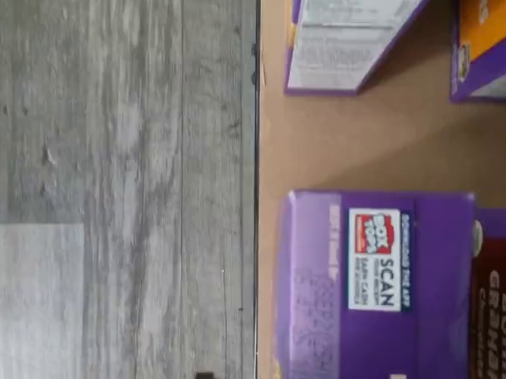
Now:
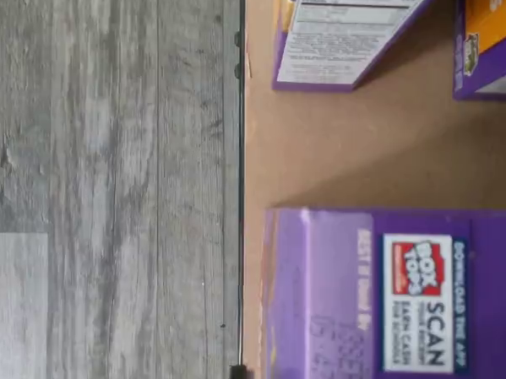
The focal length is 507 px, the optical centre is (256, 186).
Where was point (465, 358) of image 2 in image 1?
[410, 300]
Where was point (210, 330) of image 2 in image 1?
[229, 313]
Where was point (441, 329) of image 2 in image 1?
[391, 278]
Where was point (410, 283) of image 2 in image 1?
[368, 244]
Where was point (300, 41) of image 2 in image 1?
[304, 55]
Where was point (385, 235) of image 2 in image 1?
[350, 210]
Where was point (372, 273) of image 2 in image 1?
[340, 237]
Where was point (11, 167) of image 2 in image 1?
[51, 165]
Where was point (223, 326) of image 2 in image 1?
[241, 309]
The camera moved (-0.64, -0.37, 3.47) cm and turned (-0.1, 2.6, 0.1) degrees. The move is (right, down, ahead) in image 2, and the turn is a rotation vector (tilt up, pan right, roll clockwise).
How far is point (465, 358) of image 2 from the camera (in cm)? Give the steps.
Same point in image 1: (410, 300)
Lens distortion: small
Without the rotation = (410, 300) rotated by (0.1, -2.6, -0.1) degrees = (385, 297)
Disparity in x = 385 - 465 = -80 px
Pixels from centre = 385 - 256 = 129 px
Depth = (focal length × move right - pixels from centre × move ahead) / disparity = (507 × (-0.64) - 129 × 3.47) / (-80) = (-324.48 - 447.63) / (-80) = -772.11 / (-80) = 9.7 cm
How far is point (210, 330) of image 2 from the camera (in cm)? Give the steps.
Same point in image 1: (229, 313)
Lens distortion: small
Without the rotation = (229, 313) rotated by (0.1, -2.6, -0.1) degrees = (206, 313)
Disparity in y = 313 - 330 = -17 px
Pixels from centre = 313 - 186 = 127 px
Depth = (focal length × move down - pixels from centre × move ahead) / disparity = (507 × (-0.37) - 127 × 3.47) / (-17) = (-187.59 - 440.69) / (-17) = -628.28 / (-17) = 37.0 cm
